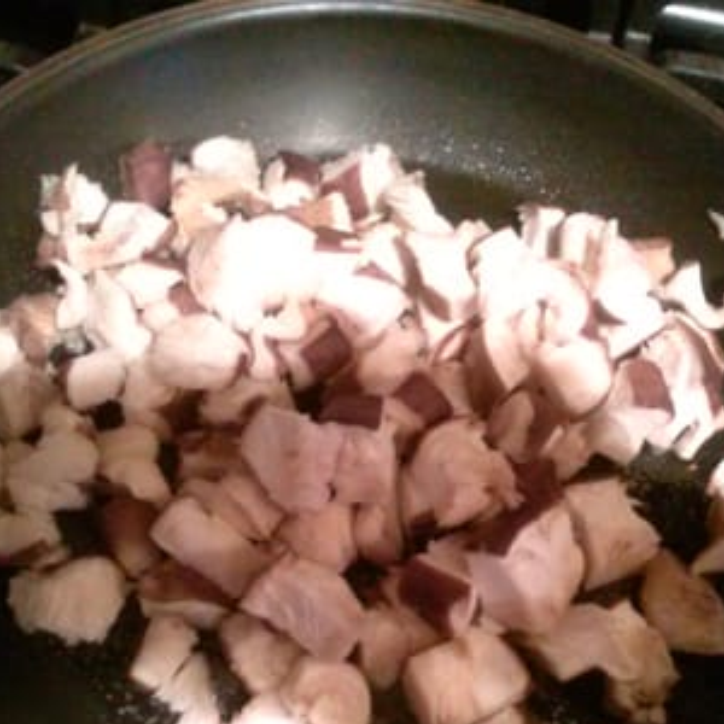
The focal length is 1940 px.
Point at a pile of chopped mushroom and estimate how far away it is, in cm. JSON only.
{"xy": [353, 457], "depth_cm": 46.3}
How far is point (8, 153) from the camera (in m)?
0.491
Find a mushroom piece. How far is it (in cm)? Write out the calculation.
Position in the image: (611, 657)
Edges: (558, 623), (667, 696)
Size in the image = sqrt((667 - 558)^2 + (696 - 623)^2) = 131 px
True size ≈ 3.1 cm
Distance from the camera = focal length * true size / size in the image = 1940 * 3.1 / 131 = 45.9 cm
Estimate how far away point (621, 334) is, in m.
0.500
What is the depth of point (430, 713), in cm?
44.5
